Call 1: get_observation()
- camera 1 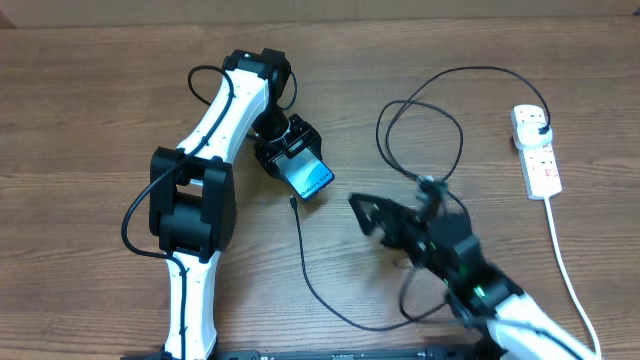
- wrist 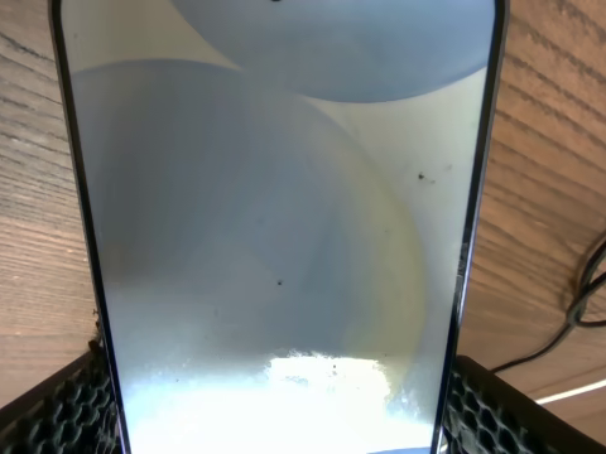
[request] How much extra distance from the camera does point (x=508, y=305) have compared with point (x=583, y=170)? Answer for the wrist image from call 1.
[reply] 99 millimetres
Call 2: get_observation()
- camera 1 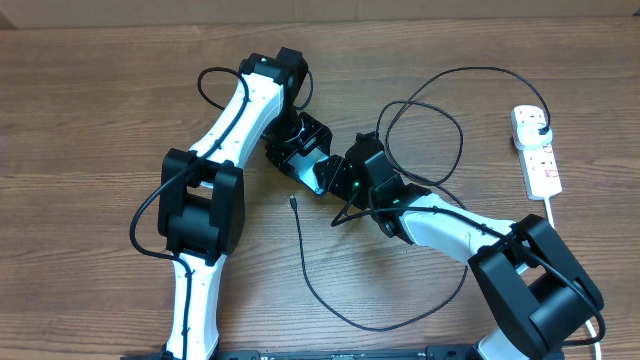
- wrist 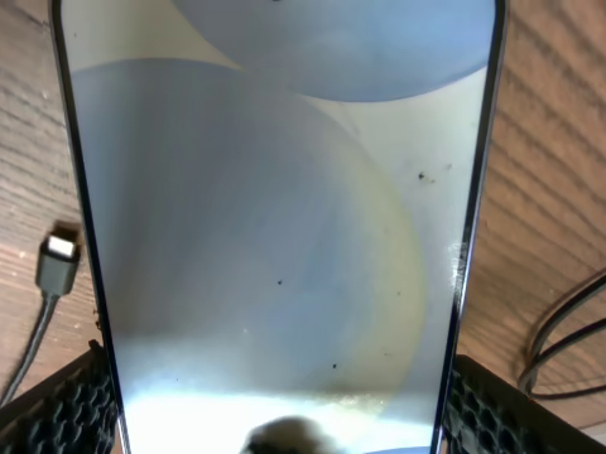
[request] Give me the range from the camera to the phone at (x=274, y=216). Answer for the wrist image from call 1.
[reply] 77 millimetres
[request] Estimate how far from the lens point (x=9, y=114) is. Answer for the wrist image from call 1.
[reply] 97 millimetres
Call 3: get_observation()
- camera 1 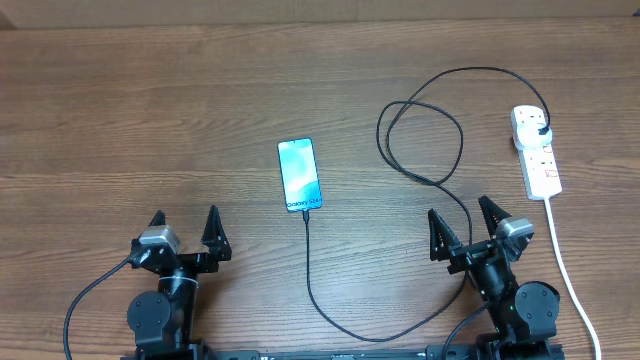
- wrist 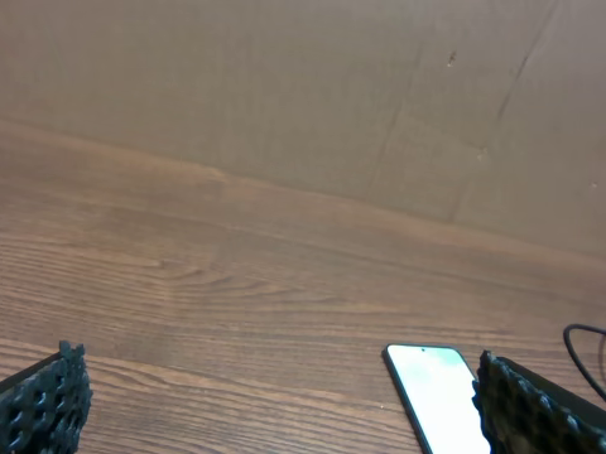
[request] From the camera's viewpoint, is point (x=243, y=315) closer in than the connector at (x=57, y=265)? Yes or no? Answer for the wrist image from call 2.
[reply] yes
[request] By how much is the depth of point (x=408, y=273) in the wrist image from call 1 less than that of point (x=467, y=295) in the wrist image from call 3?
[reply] 400 millimetres
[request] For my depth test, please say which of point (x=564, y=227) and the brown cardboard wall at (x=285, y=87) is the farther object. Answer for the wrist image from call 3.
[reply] point (x=564, y=227)
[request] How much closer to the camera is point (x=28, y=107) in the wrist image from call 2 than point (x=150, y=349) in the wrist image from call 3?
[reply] 202 millimetres
